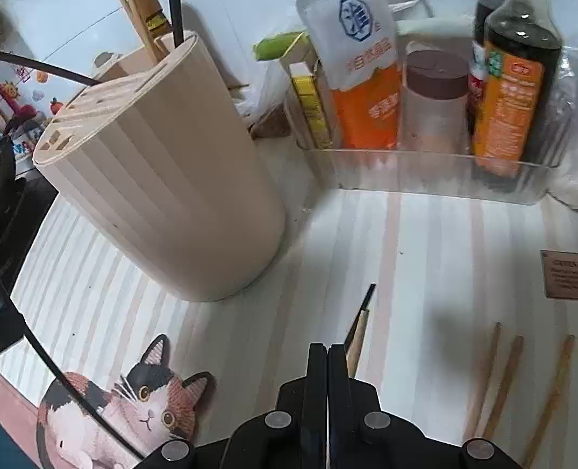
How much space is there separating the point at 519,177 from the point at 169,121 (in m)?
0.272

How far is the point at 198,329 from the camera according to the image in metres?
0.286

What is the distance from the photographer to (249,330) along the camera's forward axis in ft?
0.887

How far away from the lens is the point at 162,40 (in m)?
0.292

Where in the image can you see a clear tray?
(436, 167)

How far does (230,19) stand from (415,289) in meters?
0.334

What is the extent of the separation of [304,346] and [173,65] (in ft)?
0.707

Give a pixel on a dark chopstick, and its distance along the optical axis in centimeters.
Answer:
(365, 301), 25.4 centimeters

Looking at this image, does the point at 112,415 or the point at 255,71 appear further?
the point at 255,71

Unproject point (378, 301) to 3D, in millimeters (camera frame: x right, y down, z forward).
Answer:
(70, 53, 252)

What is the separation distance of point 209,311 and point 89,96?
211 millimetres

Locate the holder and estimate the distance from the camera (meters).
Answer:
(157,183), 0.184 meters

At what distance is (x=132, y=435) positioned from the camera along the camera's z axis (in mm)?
245

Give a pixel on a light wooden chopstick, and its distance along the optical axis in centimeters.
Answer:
[356,344], 23.7 centimeters

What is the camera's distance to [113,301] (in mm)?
336

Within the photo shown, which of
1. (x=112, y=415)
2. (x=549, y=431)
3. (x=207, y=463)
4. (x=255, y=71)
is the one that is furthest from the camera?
(x=255, y=71)

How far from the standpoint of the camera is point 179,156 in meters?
0.184

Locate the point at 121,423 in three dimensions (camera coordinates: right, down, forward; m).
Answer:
(-0.170, 0.174, 0.255)

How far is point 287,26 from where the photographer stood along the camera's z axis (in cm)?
30.3

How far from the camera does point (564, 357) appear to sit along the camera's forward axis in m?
0.178

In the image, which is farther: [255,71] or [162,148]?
[255,71]
